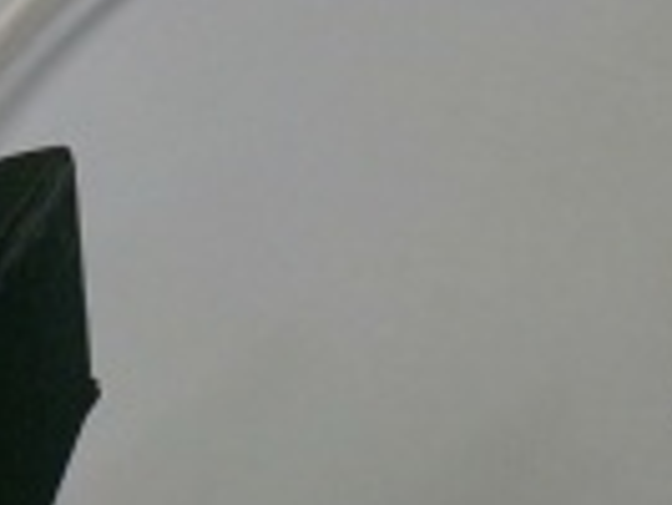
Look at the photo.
> Point 58,386 is how far from the camera?
Around 9.8 centimetres.
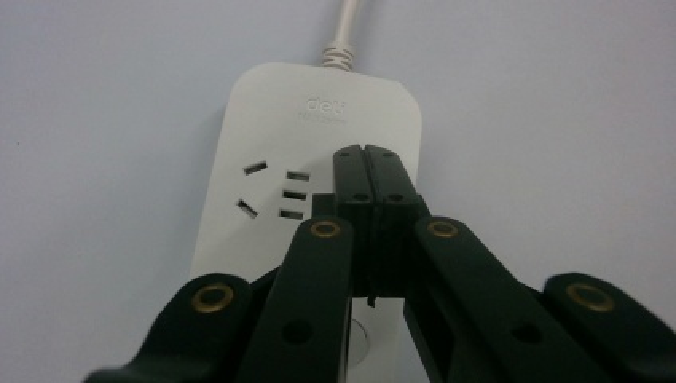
> Point 66,19 is how far from the camera?
Around 15.5 centimetres.
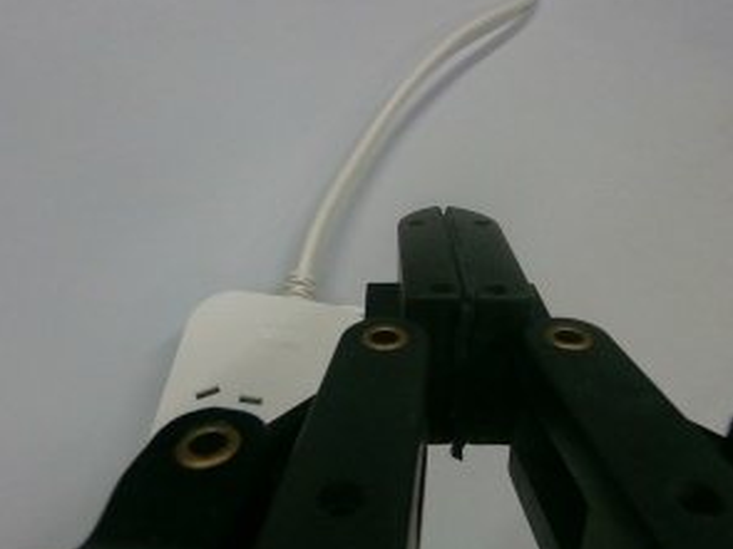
> Point 696,371 is how far from the camera?
Around 22.5 centimetres.
